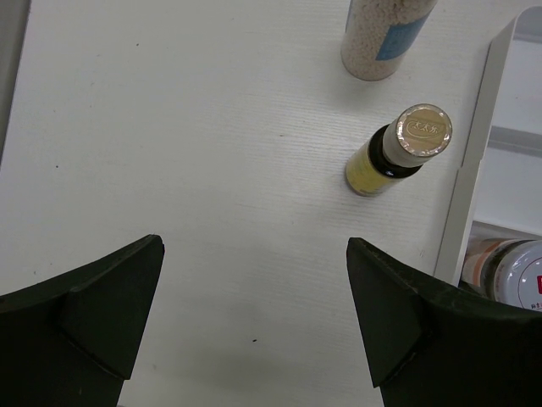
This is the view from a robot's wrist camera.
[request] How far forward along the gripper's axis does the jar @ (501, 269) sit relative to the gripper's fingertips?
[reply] Only counting the approach direction, the jar @ (501, 269) is forward of the fingertip plane by 2.2 centimeters.
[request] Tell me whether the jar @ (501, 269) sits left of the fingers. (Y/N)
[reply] N.
